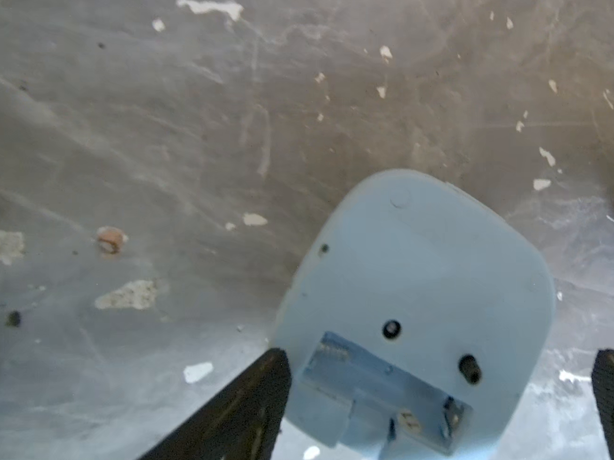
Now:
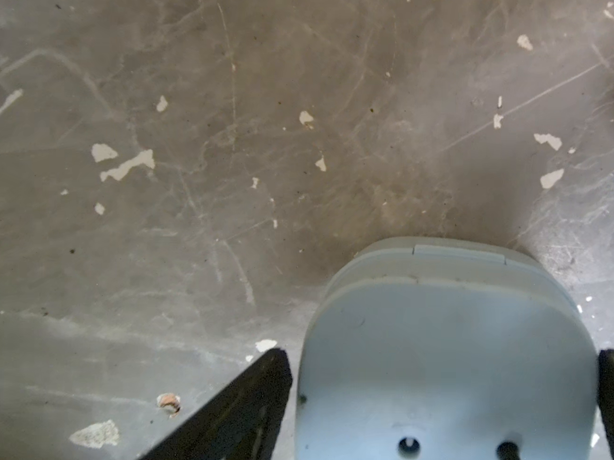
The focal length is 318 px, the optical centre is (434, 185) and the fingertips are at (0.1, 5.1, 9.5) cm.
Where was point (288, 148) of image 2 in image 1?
[361, 66]
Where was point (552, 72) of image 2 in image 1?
[563, 112]
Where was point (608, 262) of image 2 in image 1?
[560, 264]
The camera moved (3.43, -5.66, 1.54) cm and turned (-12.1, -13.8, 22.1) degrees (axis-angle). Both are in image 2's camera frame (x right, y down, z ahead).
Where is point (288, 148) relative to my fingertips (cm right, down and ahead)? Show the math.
Same point in image 1: (361, 66)
Lens distortion: small
Corrected for the turn = (361, 66) rotated by (12.1, 13.8, -22.1) degrees = (380, 16)
Shift in y = 16 - 148 = -132 px
Pixels from centre = 16 - 185 = -169 px
Depth = (focal length * move down - pixels from centre * move ahead) / shift = (318 * (-5.66) - (-169) * 1.54) / (-132) = (-1799.88 - (-260.26)) / (-132) = -1539.62 / (-132) = 11.7 cm
Right of the camera = (x - centre x) * depth / focal length = (288 - 434) * 11.7 / 318 = -5.4 cm
Down from the camera = (y - centre y) * depth / focal length = (148 - 185) * 11.7 / 318 = -1.4 cm
Offset = (right, down, depth) - fingertips = (-5.4, -1.4, 11.7) - (0.1, 5.1, 9.5) = (-5.5, -6.5, 2.2) cm
Between the fingers? no
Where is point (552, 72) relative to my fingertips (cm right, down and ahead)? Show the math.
Same point in image 1: (563, 112)
Lens distortion: small
Corrected for the turn = (563, 112) rotated by (12.1, 13.8, -22.1) degrees = (618, -51)
Shift in y = -51 - 72 = -123 px
Pixels from centre = -51 - 185 = -236 px
Depth = (focal length * move down - pixels from centre * move ahead) / shift = (318 * (-5.66) - (-236) * 1.54) / (-123) = (-1799.88 - (-363.44)) / (-123) = -1436.44 / (-123) = 11.7 cm
Right of the camera ≈ 4.3 cm
Down from the camera ≈ -3.9 cm
Offset = (right, down, depth) - fingertips = (4.3, -3.9, 11.7) - (0.1, 5.1, 9.5) = (4.2, -9.0, 2.2) cm
Between the fingers? no
